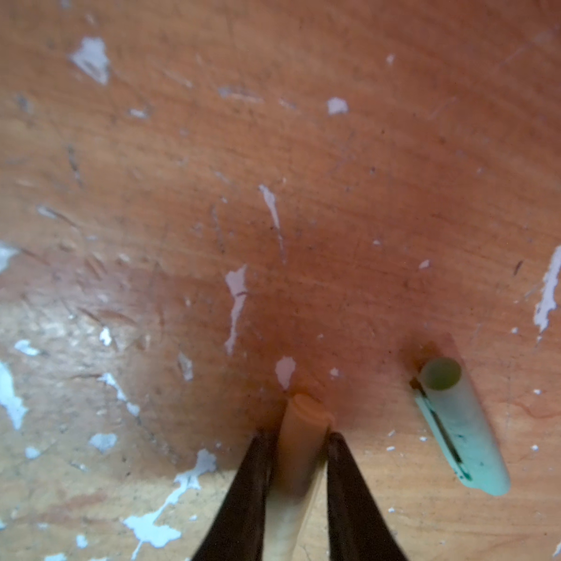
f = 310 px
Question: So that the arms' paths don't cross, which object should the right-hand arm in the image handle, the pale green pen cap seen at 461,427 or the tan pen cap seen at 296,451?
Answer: the pale green pen cap

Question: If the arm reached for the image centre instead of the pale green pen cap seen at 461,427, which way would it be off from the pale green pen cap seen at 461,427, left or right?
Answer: left

